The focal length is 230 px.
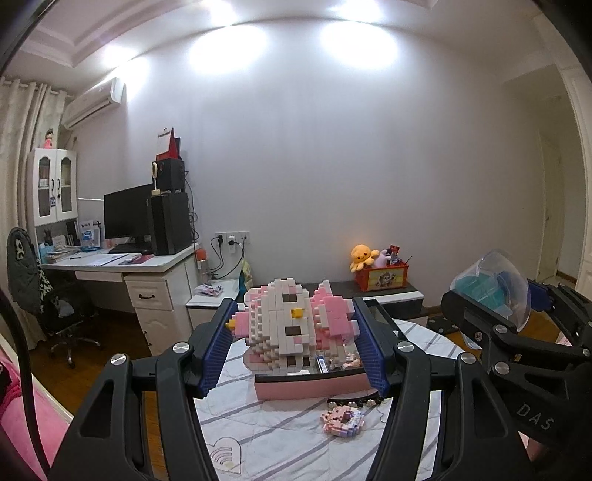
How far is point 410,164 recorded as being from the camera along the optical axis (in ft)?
4.67

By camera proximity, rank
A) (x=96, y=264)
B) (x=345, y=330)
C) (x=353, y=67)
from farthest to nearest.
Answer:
(x=353, y=67) → (x=96, y=264) → (x=345, y=330)

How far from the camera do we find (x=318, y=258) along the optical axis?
1549 millimetres

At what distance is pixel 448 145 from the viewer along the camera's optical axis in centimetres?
138.5

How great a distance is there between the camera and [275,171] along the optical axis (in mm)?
1436

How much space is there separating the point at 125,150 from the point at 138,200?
564 millimetres

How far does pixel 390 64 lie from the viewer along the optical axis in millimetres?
1267

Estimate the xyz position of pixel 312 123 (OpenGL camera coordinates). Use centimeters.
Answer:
(14.6, 80.6, -137.7)

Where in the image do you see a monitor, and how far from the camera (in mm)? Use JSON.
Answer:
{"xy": [126, 222], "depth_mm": 1332}

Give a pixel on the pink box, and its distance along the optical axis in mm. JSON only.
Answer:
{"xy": [307, 389], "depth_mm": 304}

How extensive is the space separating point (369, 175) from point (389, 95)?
682 mm

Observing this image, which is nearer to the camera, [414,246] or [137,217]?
[137,217]

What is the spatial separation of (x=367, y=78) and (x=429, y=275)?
160.8cm

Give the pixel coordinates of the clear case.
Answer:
[496,292]

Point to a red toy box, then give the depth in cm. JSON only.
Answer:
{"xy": [381, 276], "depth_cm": 134.8}

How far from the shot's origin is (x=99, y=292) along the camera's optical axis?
5.498 ft

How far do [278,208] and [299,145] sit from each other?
44.6cm

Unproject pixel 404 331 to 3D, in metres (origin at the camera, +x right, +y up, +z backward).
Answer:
(0.262, -0.202, -0.452)

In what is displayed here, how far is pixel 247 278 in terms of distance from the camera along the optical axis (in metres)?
1.40

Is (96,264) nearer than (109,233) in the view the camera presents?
Yes

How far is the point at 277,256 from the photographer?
1544 mm

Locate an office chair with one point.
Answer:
(56,307)

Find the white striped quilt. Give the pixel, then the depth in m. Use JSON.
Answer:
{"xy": [281, 437], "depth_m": 0.232}
